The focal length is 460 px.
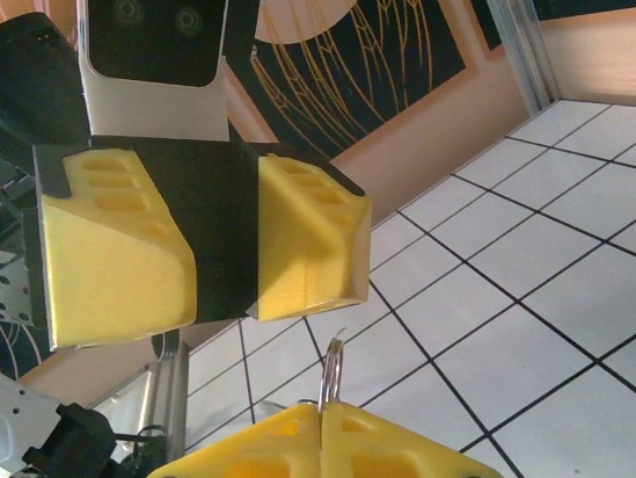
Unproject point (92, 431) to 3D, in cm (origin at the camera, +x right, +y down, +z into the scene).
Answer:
(-22.2, 18.9, 43.5)

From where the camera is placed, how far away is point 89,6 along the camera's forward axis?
0.448 ft

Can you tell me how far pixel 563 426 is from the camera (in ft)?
1.052

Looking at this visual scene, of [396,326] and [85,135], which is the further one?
[396,326]

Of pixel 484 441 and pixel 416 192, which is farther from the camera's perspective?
pixel 416 192

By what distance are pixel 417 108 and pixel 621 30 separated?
270mm

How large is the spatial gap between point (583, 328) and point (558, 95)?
0.503 metres

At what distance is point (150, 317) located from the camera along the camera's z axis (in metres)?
0.091

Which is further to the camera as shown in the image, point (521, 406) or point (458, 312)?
point (458, 312)

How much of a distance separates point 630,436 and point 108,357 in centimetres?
72.5

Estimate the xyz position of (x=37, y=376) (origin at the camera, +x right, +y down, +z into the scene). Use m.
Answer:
(-0.465, 0.227, 0.735)

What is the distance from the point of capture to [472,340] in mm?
430

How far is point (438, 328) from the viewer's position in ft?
1.528

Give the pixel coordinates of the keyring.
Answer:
(333,366)

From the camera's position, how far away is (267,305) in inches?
6.13

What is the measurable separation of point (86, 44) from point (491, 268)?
0.447 m

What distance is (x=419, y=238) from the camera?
0.621 m

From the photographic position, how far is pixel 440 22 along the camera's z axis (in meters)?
0.696
